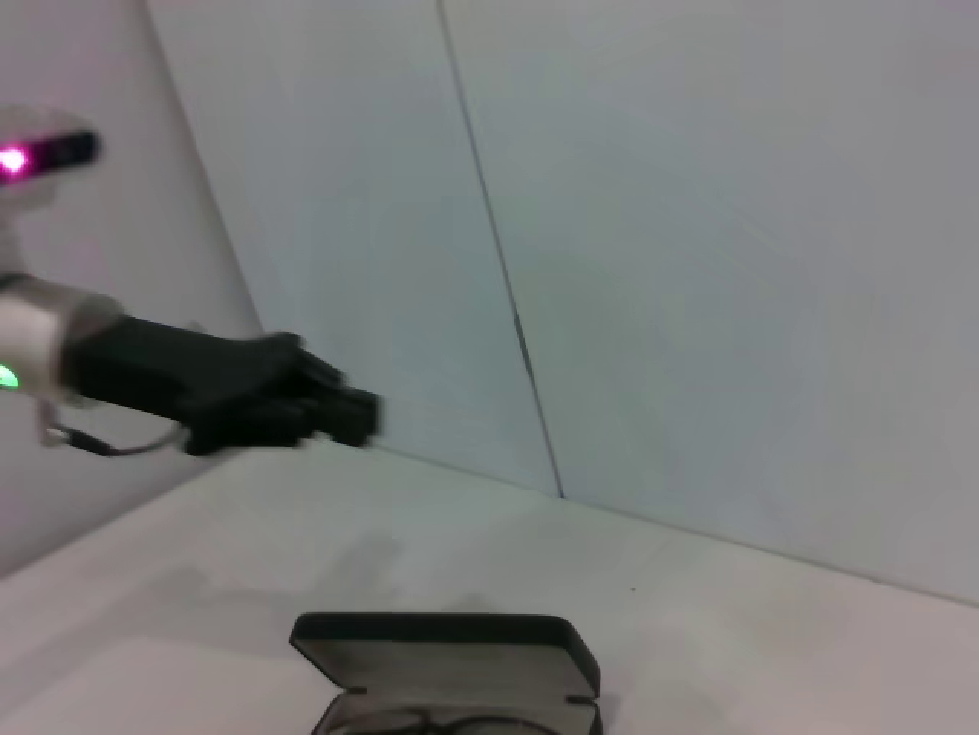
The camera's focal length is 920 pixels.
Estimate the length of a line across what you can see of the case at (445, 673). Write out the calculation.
Physical size: about 15.9 cm
Endpoints: (323, 673), (600, 673)
Size in pixels = 600 - 323 = 277 px
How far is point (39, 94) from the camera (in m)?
0.855
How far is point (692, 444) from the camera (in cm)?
61.4
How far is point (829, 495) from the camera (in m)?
0.555
